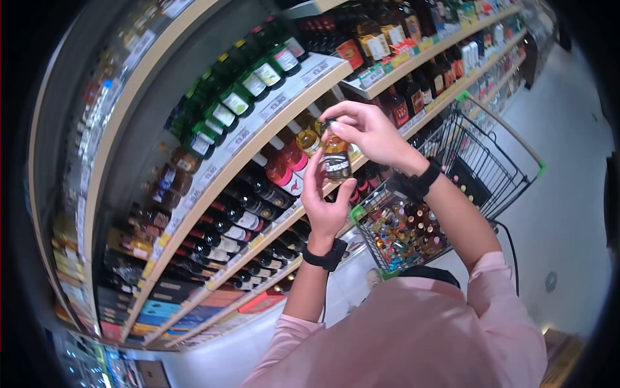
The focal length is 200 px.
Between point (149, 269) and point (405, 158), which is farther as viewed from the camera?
point (149, 269)

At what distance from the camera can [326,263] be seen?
376mm

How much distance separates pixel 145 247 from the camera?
751 millimetres

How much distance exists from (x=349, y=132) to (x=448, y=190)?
0.167 meters

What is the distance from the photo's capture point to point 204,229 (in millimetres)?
734

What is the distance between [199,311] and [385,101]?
76.76 inches

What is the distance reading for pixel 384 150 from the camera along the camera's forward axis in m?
0.247

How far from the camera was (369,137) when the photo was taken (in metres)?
0.250

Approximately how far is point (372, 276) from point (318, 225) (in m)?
1.235

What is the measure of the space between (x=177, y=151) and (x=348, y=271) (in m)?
1.500

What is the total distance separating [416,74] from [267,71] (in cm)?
57.1

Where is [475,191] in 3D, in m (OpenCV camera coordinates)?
(0.772, -0.059, 0.761)

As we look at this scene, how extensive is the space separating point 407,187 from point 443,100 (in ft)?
2.611

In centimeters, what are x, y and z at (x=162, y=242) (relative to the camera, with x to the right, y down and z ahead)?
(-62.8, 15.9, 61.7)

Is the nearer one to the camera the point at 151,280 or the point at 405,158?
the point at 405,158

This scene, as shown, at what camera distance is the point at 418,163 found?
249 mm

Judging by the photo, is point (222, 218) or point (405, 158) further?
point (222, 218)

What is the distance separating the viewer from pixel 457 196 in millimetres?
240

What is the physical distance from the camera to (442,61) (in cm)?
59.6

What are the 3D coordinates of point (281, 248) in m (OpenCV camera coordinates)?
(-0.202, 0.250, 1.080)

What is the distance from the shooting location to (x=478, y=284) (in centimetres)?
21.3
